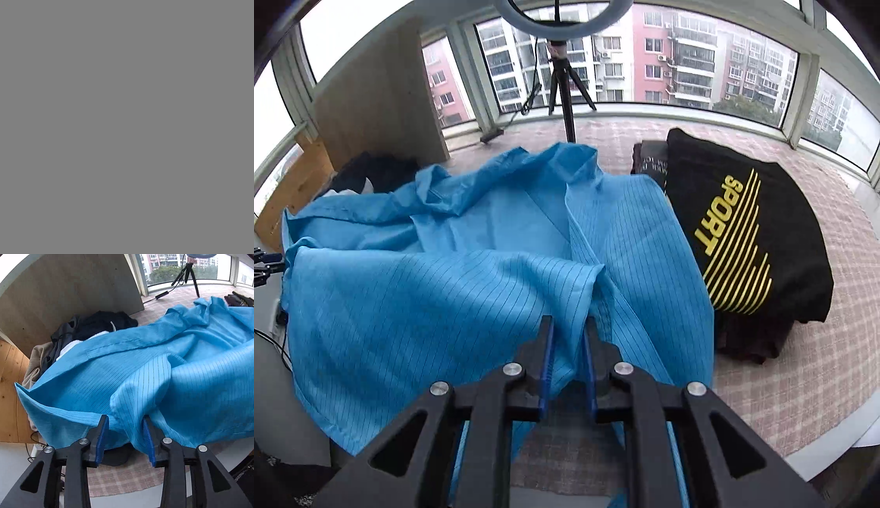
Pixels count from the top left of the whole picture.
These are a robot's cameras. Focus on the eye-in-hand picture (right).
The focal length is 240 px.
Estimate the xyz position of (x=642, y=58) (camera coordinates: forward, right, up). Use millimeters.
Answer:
(396, 175, 467)

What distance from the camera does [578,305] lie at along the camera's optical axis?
0.119 meters

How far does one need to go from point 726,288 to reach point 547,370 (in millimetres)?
182

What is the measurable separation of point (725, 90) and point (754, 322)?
1.943 ft

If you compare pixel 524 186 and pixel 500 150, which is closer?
pixel 524 186

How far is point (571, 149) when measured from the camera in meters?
0.307

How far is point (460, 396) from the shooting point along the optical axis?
2.62 inches

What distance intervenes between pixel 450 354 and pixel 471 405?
0.306 ft

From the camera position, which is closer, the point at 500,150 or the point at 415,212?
the point at 415,212

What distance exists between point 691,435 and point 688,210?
0.709 ft

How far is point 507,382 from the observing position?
7.0 centimetres

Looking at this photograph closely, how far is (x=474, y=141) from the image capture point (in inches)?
21.28

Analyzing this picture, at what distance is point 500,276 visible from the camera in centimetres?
15.2

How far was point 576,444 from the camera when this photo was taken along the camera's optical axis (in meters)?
0.192

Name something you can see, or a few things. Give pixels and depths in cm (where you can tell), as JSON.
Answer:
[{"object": "checked tablecloth", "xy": [802, 371]}, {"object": "tripod", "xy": [563, 90], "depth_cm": 38.0}, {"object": "jacket", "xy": [430, 305], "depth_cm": 13.9}]

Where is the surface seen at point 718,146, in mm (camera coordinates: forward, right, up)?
(274, 220, 164)

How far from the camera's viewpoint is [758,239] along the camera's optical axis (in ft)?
0.645

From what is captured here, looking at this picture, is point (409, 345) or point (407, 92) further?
point (407, 92)
